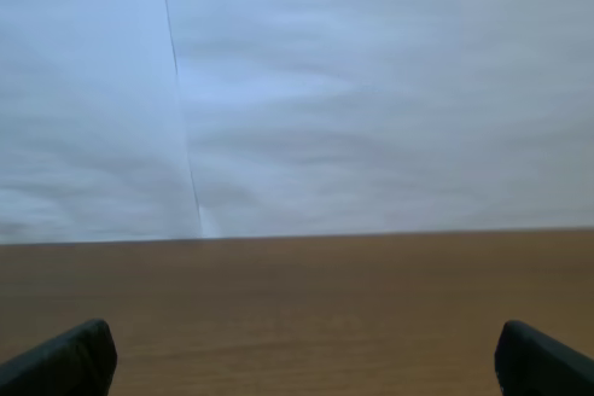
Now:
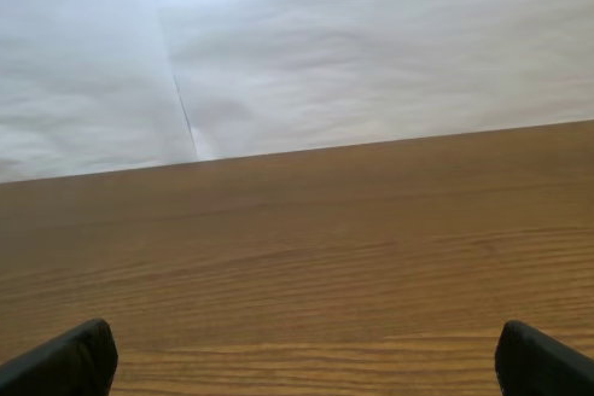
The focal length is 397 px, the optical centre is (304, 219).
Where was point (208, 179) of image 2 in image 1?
[210, 258]
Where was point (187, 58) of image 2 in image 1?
[203, 145]
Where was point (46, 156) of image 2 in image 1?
[54, 222]
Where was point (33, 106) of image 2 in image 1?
[50, 176]
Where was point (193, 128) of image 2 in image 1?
[201, 208]
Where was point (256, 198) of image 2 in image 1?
[256, 282]
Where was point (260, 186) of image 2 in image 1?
[260, 269]
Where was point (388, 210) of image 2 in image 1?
[383, 305]
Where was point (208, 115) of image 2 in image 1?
[216, 196]
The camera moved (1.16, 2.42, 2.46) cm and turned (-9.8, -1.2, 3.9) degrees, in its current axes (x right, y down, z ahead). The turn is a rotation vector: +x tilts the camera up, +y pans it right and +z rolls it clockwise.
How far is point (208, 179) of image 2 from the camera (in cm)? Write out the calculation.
Match in image 1: (210, 258)
Lens distortion: small
With the camera's turn undone = (210, 258) rotated by (9.8, 1.2, -3.9) degrees = (220, 196)
Shift in y = 196 - 179 = 17 px
Pixels from centre = 196 - 219 = -23 px
Depth = (focal length · move down - pixels from centre · move ahead) / shift = (397 · 2.42 - (-23) · 2.46) / 17 = (960.74 - (-56.58)) / 17 = 1017.32 / 17 = 59.8 cm
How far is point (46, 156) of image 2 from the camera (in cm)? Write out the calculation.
Match in image 1: (54, 222)
Lens distortion: small
With the camera's turn undone = (54, 222) rotated by (9.8, 1.2, -3.9) degrees = (62, 171)
Shift in x = 62 - 46 = 16 px
Pixels from centre = 62 - 304 = -242 px
Depth = (focal length · move right - pixels from centre · move ahead) / shift = (397 · 1.16 - (-242) · 2.46) / 16 = (460.52 - (-595.32)) / 16 = 1055.84 / 16 = 66.0 cm
